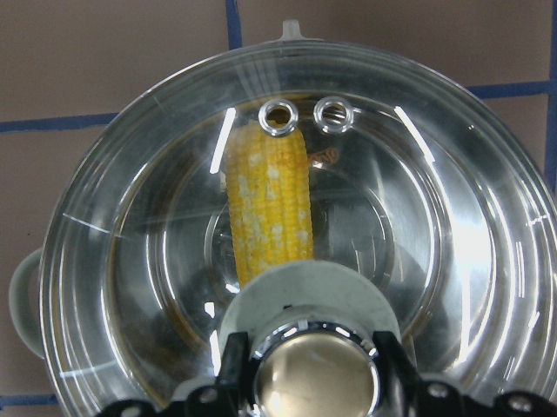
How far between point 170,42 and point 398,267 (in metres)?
0.235

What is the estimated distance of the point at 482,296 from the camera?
0.726 ft

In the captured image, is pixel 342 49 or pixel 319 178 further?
pixel 319 178

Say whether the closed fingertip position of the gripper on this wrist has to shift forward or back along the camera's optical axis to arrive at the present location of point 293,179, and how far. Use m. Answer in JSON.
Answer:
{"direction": "forward", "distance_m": 0.063}

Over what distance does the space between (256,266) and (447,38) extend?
0.223 m

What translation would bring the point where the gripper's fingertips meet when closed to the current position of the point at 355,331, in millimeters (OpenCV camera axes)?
(15, -14, -17)

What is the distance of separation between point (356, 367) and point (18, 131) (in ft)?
1.036

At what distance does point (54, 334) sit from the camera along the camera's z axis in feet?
0.649

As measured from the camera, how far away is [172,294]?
0.821 feet

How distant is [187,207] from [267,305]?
10.4cm

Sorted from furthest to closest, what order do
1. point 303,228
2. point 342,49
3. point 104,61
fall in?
point 104,61 > point 303,228 > point 342,49

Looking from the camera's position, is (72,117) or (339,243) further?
(72,117)

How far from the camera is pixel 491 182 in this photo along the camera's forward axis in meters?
0.196

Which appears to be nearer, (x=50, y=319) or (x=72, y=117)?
(x=50, y=319)

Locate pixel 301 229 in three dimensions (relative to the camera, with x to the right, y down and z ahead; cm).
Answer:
(1.2, 1.2, 23.1)

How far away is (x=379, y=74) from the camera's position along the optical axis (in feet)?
0.616

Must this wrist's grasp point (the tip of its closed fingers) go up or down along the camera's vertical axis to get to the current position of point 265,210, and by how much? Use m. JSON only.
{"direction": "up", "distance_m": 0.056}

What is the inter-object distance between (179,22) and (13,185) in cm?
18.7

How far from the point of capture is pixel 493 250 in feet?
0.695

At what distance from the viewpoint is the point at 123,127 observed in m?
0.190

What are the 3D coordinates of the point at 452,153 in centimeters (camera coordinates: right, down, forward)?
(8.5, -2.8, 20.1)

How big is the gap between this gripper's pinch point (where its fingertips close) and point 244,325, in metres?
0.028

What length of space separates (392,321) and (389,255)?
0.125 m

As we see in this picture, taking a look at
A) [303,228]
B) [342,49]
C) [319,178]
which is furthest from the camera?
[319,178]

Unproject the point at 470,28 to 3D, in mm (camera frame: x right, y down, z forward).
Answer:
(141, -135, 300)

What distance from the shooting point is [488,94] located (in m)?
0.308

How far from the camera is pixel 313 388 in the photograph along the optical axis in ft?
0.454
